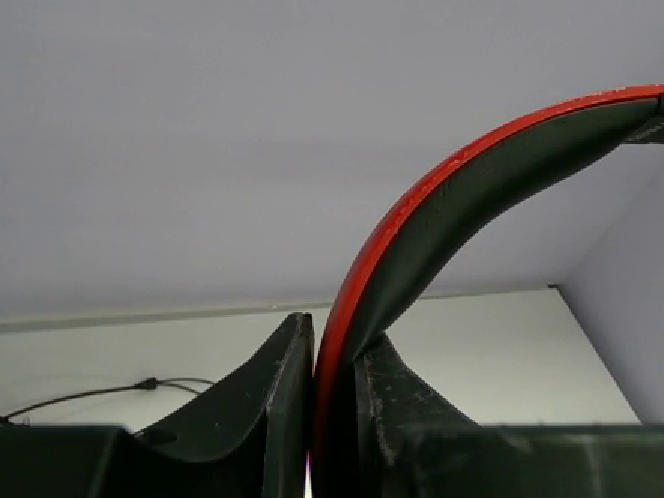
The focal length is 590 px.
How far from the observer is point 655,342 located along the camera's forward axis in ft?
2.902

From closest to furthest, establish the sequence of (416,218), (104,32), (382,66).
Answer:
(416,218), (104,32), (382,66)

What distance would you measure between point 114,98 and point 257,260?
0.295m

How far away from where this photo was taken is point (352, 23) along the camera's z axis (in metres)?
0.556

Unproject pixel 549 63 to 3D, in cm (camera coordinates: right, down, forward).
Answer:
(24.6, -21.0, 65.7)

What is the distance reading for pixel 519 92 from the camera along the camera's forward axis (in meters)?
0.678

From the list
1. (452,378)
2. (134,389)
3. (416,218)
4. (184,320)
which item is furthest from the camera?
(452,378)

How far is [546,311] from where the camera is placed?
0.998 meters

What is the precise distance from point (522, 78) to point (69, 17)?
18.26 inches

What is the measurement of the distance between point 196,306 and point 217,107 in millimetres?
325

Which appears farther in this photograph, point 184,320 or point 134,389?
point 184,320

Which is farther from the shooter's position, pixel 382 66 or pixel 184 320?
pixel 184 320

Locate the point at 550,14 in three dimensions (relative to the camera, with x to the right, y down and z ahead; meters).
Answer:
(0.228, -0.245, 0.606)

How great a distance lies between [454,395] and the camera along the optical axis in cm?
82.8

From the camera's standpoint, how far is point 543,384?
0.886m

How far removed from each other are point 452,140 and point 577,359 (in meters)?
0.467

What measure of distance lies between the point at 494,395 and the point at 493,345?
0.092 metres

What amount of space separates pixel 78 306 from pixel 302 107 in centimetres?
39.1

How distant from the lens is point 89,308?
30.02 inches

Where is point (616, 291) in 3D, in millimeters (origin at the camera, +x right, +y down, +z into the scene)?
(472, 71, 951)

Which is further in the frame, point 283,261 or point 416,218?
point 283,261

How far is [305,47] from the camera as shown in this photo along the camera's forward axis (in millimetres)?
564

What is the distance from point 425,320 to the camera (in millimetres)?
910
